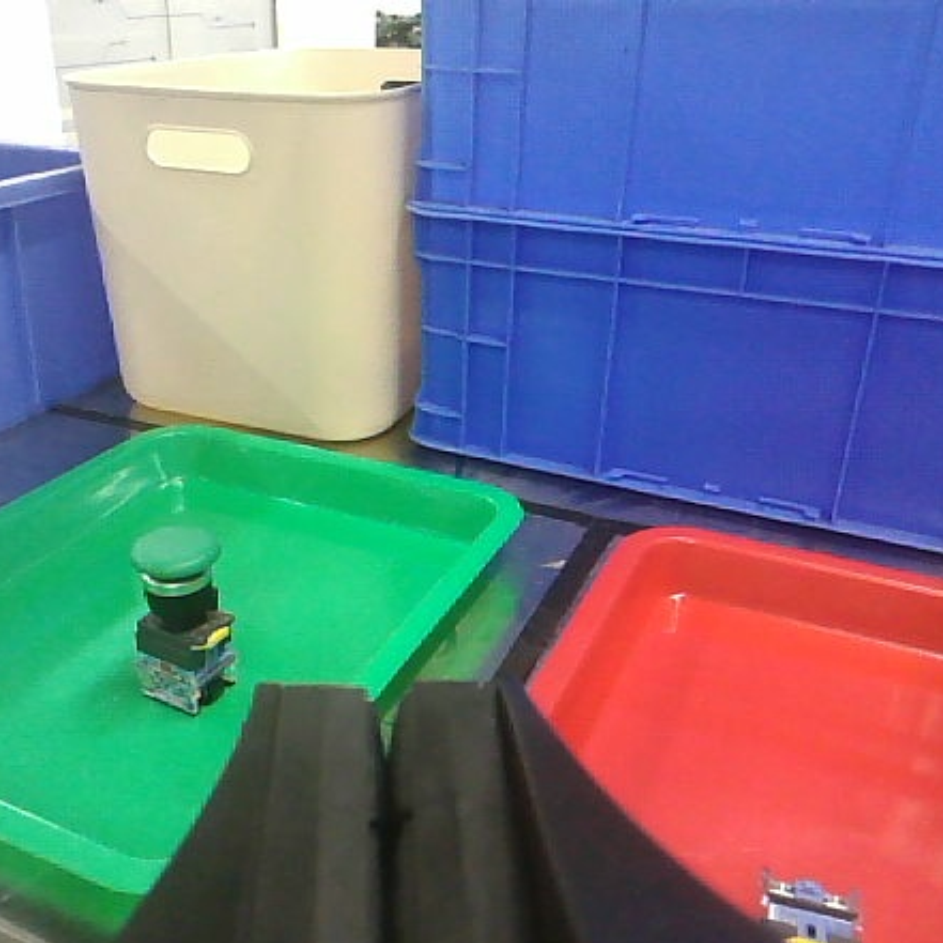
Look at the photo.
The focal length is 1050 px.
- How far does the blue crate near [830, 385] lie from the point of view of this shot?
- 58.2 cm.
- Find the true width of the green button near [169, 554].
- 3.7 cm.
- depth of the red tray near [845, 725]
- 45.4 cm.
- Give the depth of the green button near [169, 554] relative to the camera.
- 44.2 cm.
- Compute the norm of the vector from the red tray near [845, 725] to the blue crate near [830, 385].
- 20.8 cm.
